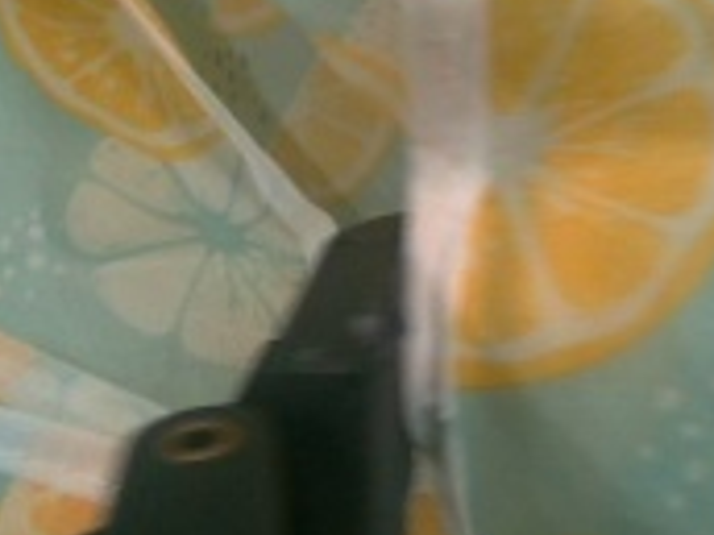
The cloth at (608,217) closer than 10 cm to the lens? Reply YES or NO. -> YES.
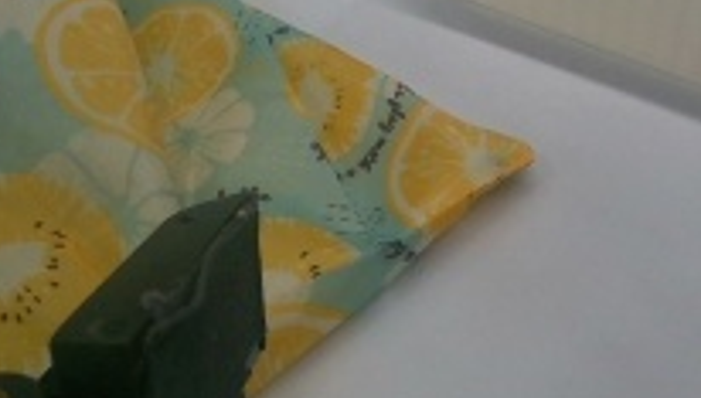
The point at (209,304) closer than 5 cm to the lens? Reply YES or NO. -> NO.
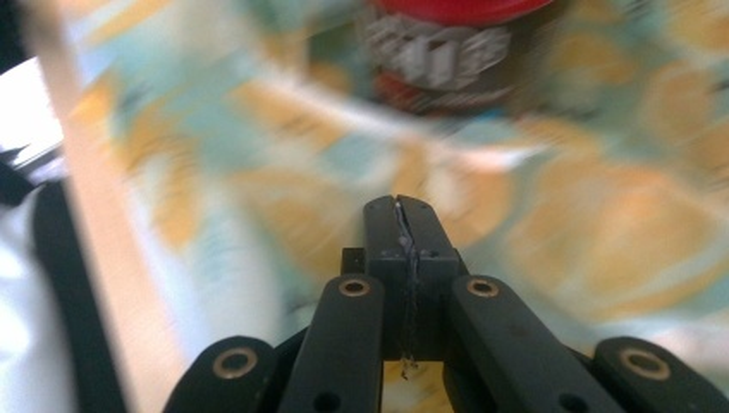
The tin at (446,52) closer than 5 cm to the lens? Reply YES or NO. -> NO.
